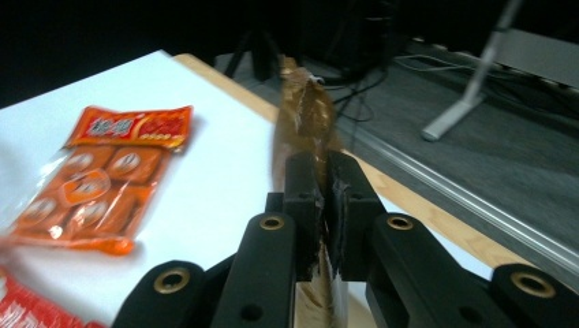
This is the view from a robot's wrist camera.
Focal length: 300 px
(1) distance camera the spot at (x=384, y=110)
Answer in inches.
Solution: 59.7 inches
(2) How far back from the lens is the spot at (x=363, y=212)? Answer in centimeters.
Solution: 7.7 centimeters
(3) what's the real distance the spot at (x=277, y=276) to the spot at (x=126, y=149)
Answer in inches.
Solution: 16.8 inches
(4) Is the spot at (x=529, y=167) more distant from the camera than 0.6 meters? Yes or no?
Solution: yes
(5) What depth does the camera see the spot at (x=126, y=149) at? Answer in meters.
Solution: 0.415 meters
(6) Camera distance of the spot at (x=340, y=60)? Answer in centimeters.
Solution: 157.3 centimeters
